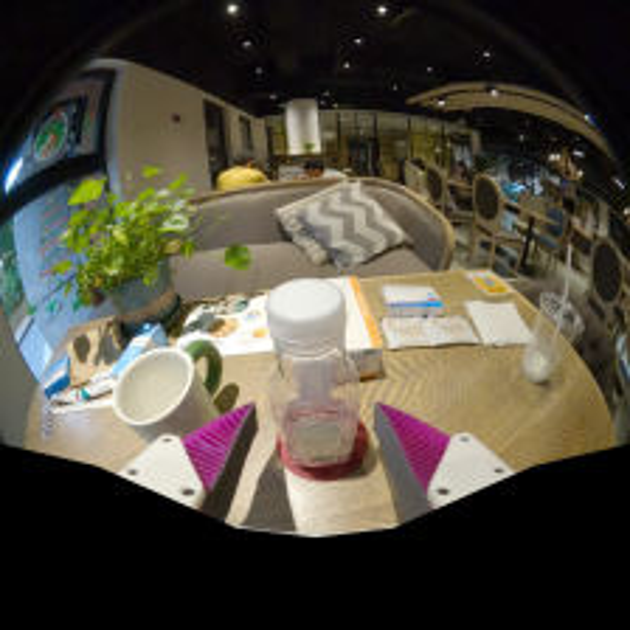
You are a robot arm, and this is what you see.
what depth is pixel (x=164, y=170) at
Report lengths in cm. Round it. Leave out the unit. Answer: 162
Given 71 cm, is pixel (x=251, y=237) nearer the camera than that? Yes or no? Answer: no
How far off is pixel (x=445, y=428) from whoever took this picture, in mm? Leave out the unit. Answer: 208
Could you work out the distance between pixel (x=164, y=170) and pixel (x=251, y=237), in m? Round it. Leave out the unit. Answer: 1.42
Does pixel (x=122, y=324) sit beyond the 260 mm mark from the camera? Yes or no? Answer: yes
